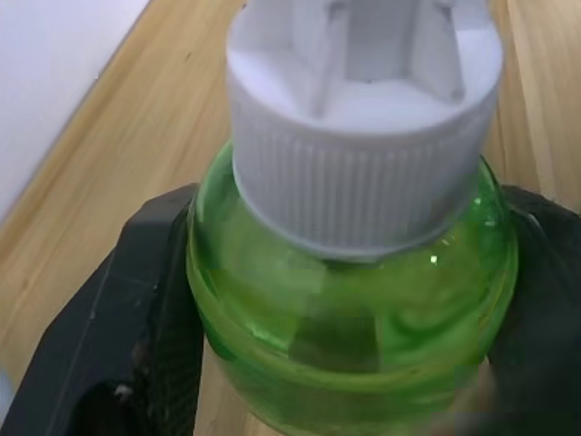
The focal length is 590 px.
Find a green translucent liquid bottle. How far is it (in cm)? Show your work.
Pixel: (345, 354)
Edge pixels: (193, 291), (504, 312)
Apparent size = sqrt((504 - 193)^2 + (312 - 291)^2) = 312 px
Real size ≈ 3.7 cm
Depth = focal length * real size / apparent size = 590 * 3.7 / 312 = 7.0 cm
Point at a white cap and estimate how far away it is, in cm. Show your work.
Pixel: (366, 49)
Edge pixels: (234, 26), (492, 26)
Apparent size = 492 - 234 = 258 px
Real size ≈ 2.5 cm
Depth = focal length * real size / apparent size = 590 * 2.5 / 258 = 5.7 cm
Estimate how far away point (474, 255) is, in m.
0.07
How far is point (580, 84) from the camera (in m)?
0.31
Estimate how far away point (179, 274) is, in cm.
6.8
